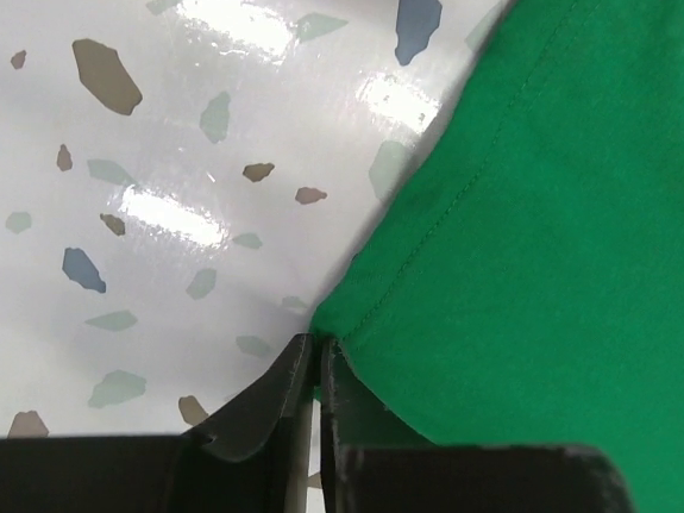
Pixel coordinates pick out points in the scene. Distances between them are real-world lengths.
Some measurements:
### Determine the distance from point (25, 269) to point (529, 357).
approx 16.4 centimeters

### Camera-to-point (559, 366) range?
I'd say 16.1 centimeters.

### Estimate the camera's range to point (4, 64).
I'd estimate 12.2 centimeters.

